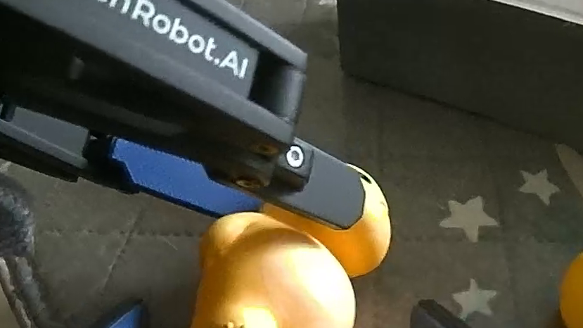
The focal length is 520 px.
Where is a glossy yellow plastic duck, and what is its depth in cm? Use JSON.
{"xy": [273, 314], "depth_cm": 11.9}
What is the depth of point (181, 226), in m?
0.221
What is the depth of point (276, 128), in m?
0.089
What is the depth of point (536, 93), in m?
0.230
